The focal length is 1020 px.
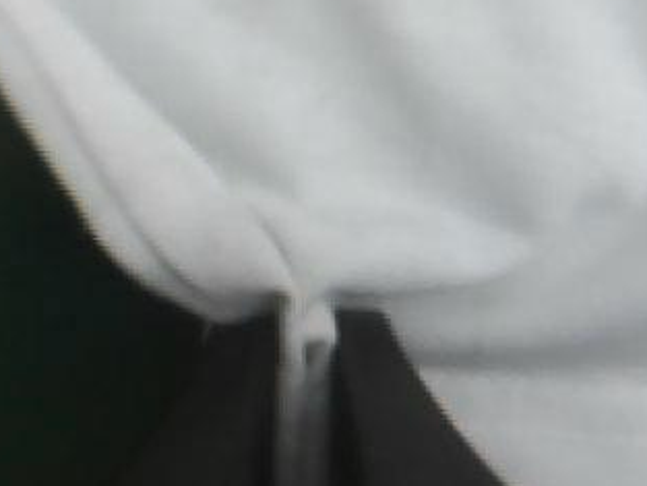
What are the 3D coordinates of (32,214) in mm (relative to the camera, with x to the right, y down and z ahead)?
(-32, -3, 113)

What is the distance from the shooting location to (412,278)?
11.3 cm

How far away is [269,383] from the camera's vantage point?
10.2 centimetres

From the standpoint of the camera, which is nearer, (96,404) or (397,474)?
(397,474)

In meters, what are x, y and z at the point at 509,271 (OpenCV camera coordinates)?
(0.020, 0.003, 0.114)

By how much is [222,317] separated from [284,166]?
1.8cm

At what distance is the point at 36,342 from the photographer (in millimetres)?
121

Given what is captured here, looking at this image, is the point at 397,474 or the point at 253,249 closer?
the point at 397,474

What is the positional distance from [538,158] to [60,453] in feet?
0.230

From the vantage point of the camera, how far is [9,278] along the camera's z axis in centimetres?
11.6

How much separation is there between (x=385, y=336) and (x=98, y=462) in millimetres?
45

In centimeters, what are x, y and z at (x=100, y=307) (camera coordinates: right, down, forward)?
(-2.5, 0.7, 11.7)

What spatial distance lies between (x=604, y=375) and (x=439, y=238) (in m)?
0.026

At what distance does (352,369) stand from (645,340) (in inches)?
1.47

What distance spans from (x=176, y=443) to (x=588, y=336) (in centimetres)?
5.1

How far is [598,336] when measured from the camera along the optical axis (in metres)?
0.118

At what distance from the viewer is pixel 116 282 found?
116 millimetres

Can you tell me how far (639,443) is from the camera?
0.398ft

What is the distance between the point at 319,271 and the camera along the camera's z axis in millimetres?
113

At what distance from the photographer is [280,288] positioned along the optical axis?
4.41 inches
